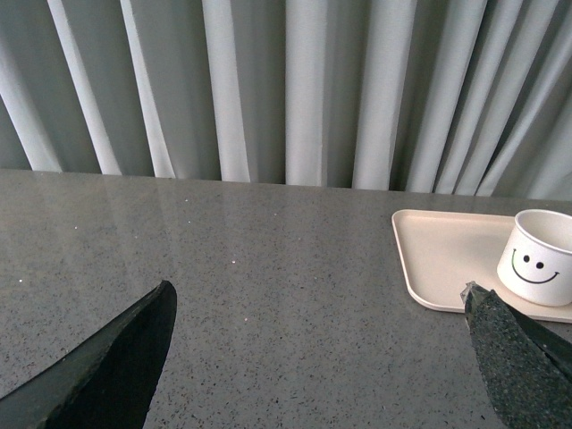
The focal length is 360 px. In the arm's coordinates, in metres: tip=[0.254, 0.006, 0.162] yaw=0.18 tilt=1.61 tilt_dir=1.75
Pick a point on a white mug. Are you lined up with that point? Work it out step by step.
White mug: pixel (534, 265)
Spot straight below the gripper: below the picture
Error right in the picture: about 0.276 m
Error up in the picture: about 0.251 m
Picture right, in the arm's axes = (cos(yaw), sin(yaw)) = (cos(0.18), sin(0.18)) = (0.984, 0.179)
Picture up, in the arm's axes = (-sin(yaw), cos(yaw)) = (-0.179, 0.984)
Move = error right * picture right + error up * picture up = 0.276 * (0.984, 0.179) + 0.251 * (-0.179, 0.984) = (0.227, 0.296) m
Target = tip + move = (0.254, 0.006) + (0.227, 0.296) = (0.481, 0.302) m
Length of the move = sqrt(0.227^2 + 0.296^2) = 0.373 m
Lined up (within 0.02 m)? 0.373 >= 0.02, so no
